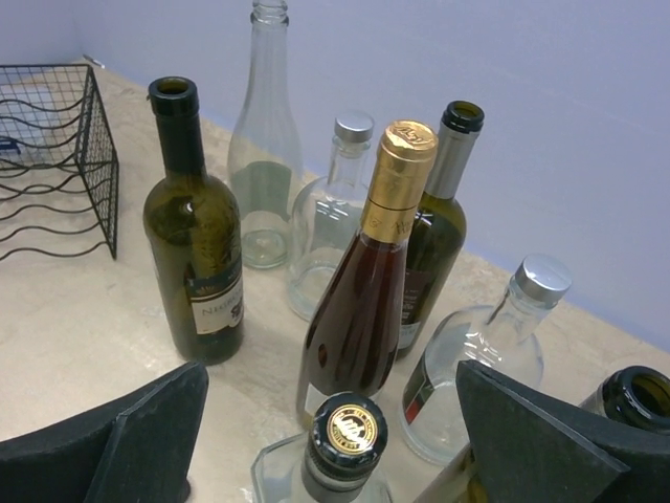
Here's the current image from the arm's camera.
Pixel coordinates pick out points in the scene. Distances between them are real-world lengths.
How much is the distance from point (278, 321) to point (626, 169)?
16 inches

How far away from the viewer does point (626, 169) sit?
19 inches

Please tell me the depth of point (460, 425) as seen from the camera.
15 inches

How far is point (250, 91) from me, looking through this camera?
17 inches

how far away is point (249, 457) from the camera in this shot
16 inches

